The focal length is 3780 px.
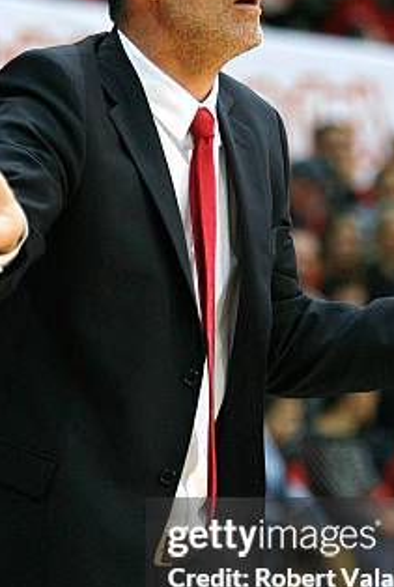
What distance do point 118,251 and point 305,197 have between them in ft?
41.9

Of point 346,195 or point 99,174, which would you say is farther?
point 346,195

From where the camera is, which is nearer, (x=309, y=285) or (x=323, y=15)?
(x=309, y=285)

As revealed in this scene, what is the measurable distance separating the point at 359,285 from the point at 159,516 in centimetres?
1143

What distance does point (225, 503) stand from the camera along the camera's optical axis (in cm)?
528

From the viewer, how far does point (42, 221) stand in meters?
4.69

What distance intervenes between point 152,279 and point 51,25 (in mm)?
11585

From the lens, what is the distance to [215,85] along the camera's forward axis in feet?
18.2

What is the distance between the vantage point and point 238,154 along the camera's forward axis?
215 inches

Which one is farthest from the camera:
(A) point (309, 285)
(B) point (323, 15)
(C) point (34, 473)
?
(B) point (323, 15)

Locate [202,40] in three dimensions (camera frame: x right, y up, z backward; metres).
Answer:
(0.01, 0.36, -5.33)

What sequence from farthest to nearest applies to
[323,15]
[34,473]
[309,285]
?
[323,15], [309,285], [34,473]

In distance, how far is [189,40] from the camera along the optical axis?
211 inches

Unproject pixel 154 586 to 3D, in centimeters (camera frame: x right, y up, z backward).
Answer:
(-6, -39, -509)

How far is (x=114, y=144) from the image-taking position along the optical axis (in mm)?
5185

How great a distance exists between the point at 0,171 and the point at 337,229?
40.1 feet

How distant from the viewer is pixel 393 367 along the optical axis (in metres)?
5.57

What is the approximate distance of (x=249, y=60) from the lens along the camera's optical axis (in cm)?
1801

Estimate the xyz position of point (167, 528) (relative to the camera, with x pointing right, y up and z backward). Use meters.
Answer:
(-0.04, -0.32, -5.11)

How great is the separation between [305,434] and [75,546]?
350 inches

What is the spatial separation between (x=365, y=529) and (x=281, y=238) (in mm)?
480

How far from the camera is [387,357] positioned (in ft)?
18.3
